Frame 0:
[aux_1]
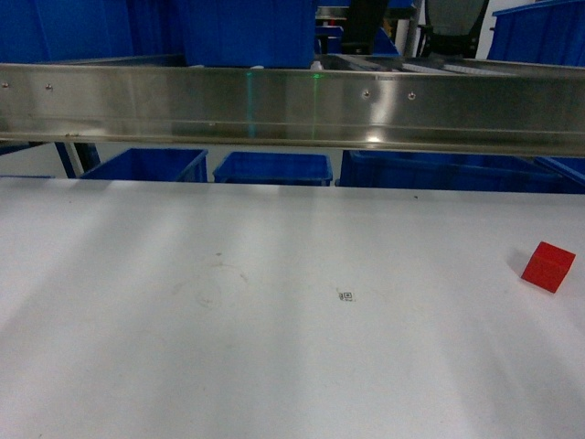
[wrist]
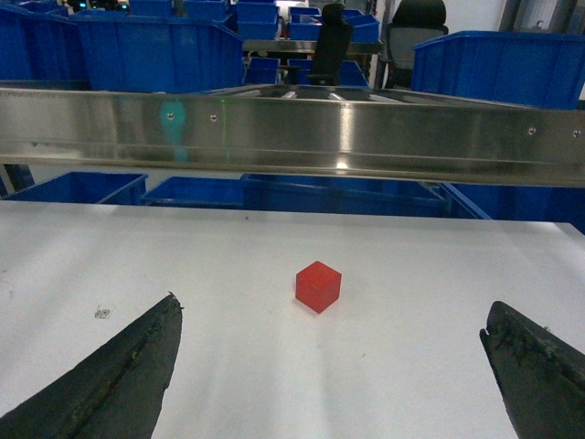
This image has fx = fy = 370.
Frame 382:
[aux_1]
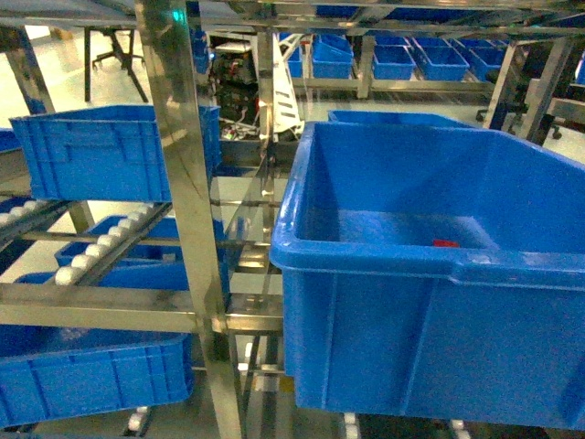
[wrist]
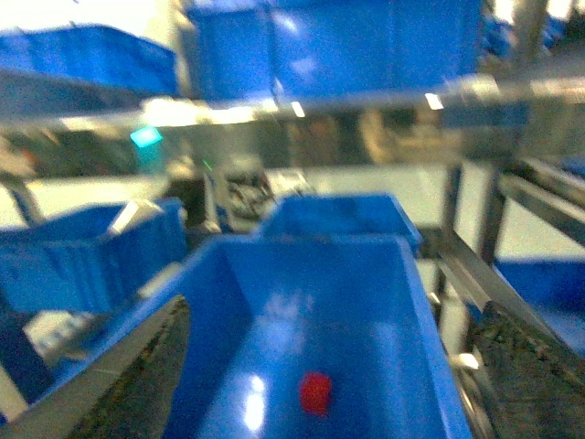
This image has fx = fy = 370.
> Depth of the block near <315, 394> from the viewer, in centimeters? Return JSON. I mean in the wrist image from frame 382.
{"result_cm": 48.9}
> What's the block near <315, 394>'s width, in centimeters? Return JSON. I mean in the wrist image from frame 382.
{"result_cm": 4.1}
